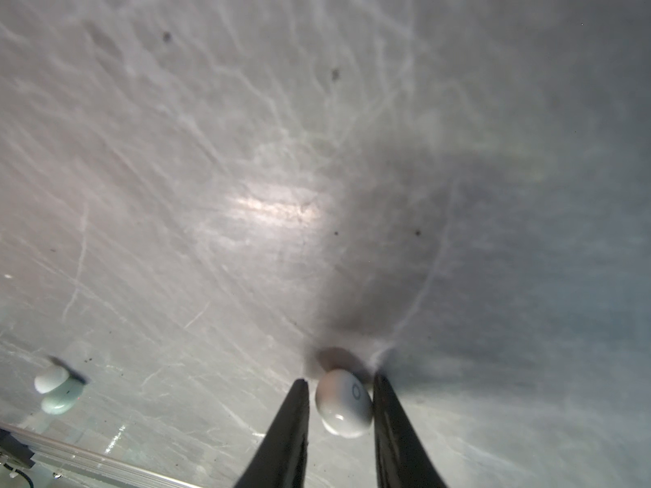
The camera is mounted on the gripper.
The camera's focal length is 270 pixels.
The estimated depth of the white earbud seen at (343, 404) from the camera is 9 cm.
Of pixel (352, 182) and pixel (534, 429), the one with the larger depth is pixel (534, 429).
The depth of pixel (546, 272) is 6 cm.
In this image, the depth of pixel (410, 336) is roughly 8 cm.
